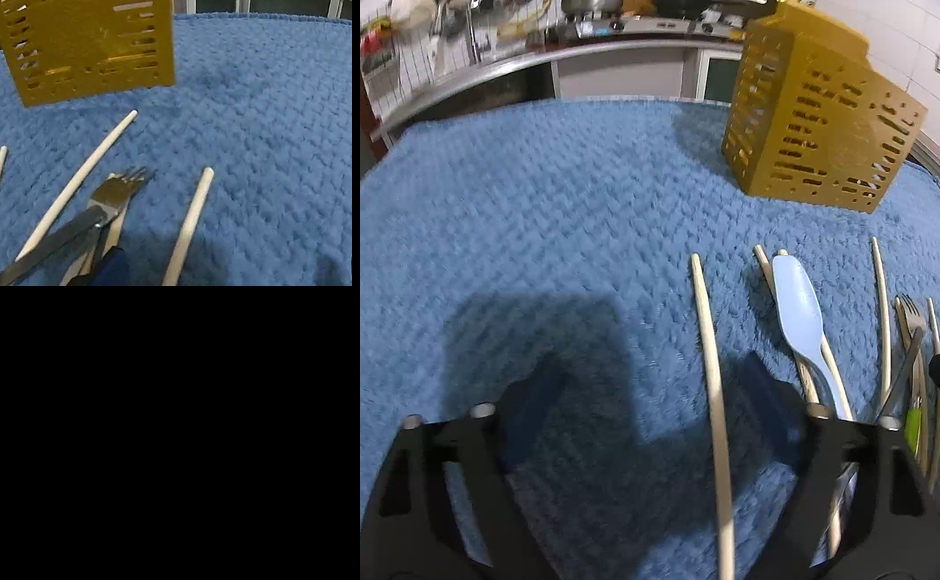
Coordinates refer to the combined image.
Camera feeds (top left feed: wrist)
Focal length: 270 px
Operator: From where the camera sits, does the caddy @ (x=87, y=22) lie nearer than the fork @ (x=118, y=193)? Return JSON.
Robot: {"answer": false}
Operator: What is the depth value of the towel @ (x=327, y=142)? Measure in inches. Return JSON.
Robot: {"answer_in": 6.6}
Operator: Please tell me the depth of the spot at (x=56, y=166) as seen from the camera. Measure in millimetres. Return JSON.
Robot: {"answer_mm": 177}
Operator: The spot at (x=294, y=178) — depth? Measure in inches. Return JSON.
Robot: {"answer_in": 5.9}
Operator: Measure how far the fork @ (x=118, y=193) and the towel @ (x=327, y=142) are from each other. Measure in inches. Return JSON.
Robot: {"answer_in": 5.5}
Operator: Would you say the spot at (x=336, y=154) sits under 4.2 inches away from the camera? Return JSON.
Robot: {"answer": false}
